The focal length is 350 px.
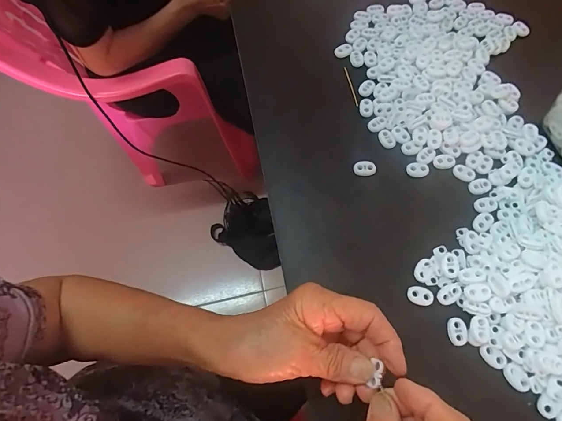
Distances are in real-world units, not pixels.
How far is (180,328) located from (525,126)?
384mm

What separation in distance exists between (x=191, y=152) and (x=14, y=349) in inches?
35.02

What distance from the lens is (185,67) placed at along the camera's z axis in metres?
0.792

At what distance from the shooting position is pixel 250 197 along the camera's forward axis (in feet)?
3.753

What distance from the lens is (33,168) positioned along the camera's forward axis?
1819 mm

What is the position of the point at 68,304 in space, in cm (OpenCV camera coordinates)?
(-18.2, 8.1, 32.1)

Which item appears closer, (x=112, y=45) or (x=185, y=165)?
(x=112, y=45)

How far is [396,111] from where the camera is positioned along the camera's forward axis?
0.373 meters

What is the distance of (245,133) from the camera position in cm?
101.9

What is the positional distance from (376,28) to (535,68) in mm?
279

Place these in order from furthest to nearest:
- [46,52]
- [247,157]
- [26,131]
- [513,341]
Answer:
[26,131] → [247,157] → [46,52] → [513,341]

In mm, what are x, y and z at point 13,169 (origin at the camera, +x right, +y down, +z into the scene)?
(-1261, -194, 1795)

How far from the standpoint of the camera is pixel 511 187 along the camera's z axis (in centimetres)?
32.9

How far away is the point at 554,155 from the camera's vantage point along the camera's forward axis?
13.61 inches

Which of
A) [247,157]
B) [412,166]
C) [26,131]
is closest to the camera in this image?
[412,166]

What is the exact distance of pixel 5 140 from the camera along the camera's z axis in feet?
5.673

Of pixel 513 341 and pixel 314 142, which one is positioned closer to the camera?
pixel 513 341

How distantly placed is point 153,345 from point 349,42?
0.391 meters

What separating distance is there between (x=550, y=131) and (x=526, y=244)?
0.475ft

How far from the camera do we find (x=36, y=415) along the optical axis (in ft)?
0.810

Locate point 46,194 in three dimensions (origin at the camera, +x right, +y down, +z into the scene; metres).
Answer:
(-1.169, -0.080, 1.878)

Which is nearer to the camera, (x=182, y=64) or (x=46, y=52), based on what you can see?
(x=182, y=64)

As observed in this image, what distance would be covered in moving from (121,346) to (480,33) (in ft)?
1.692
